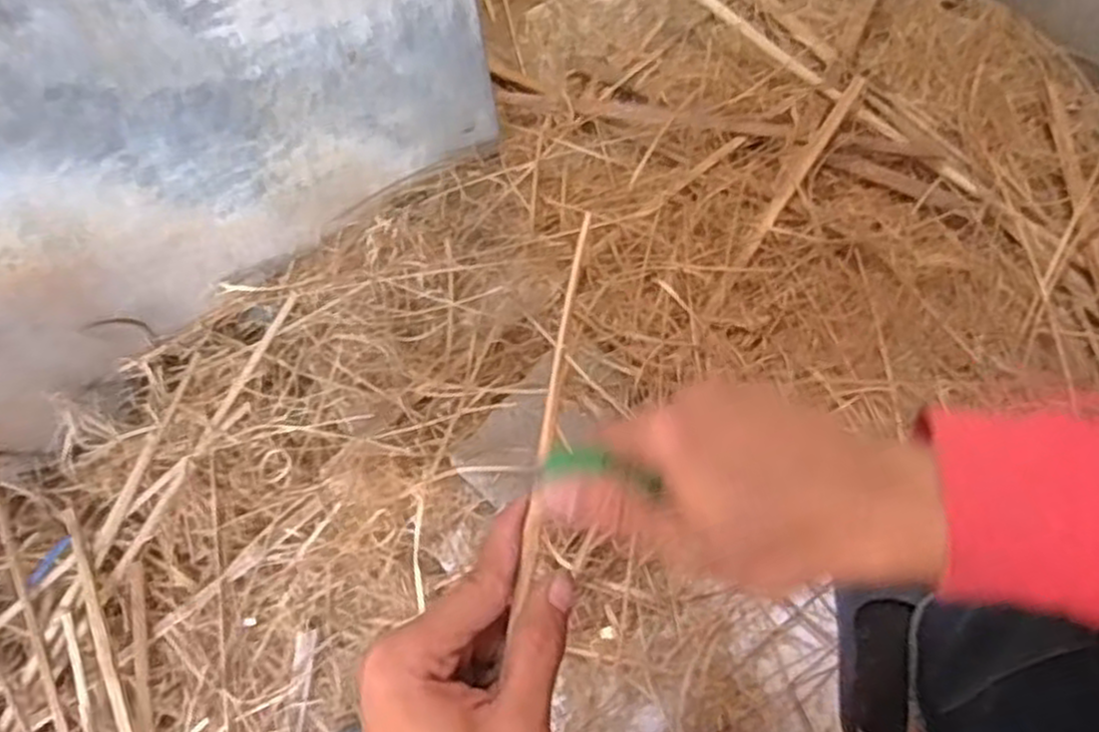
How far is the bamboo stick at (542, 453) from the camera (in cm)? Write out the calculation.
Endpoints: (586, 211), (504, 665)
Real span ≈ 19.9 cm
Span in pixels = √((586 - 504)² + (665 - 211)²) = 461 px
Focal length ≈ 790 px
Depth = focal length × real span / span in pixels = 790 × 19.9 / 461 = 34.1 cm
